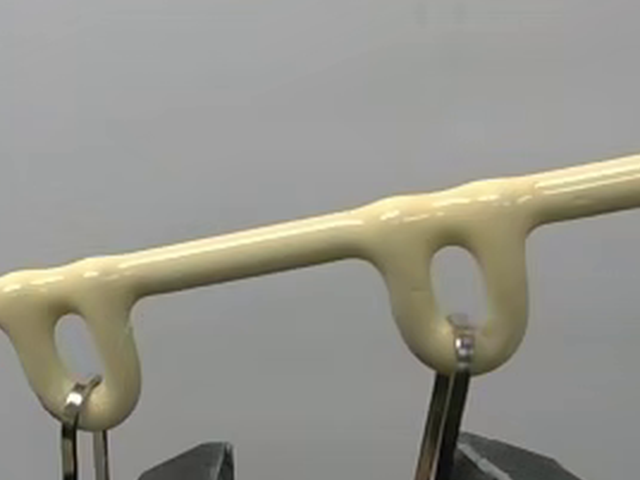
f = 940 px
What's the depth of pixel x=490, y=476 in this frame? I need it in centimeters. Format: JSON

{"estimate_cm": 8.8}

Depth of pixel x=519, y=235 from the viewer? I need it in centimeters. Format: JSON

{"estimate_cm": 9.7}

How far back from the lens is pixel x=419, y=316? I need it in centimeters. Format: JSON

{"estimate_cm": 10.1}

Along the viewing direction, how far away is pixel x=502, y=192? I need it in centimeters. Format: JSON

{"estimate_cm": 9.6}

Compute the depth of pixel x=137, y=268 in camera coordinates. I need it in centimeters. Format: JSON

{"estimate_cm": 10.4}

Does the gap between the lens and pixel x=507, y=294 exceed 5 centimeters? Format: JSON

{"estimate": true}

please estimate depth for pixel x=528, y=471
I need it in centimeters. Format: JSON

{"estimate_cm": 8.7}

